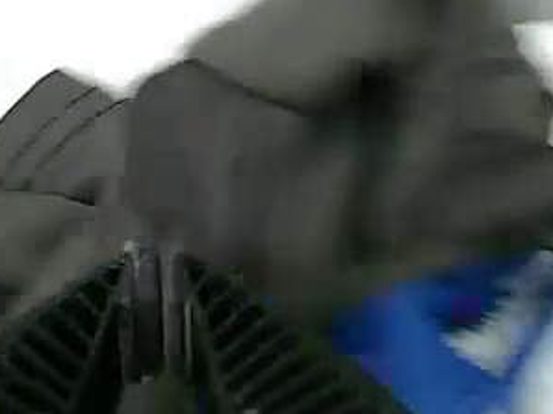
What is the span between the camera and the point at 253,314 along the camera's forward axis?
0.372 ft

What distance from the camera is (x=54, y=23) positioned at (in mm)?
258

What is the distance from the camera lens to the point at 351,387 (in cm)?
9.9

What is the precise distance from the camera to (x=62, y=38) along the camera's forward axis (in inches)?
10.13

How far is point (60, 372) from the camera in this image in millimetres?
103

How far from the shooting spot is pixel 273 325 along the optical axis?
10.9cm

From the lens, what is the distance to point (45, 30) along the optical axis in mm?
257

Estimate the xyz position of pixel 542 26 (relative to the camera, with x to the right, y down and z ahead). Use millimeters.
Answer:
(87, -59, 284)

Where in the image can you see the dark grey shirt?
(362, 149)

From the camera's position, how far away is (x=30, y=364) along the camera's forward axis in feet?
0.332
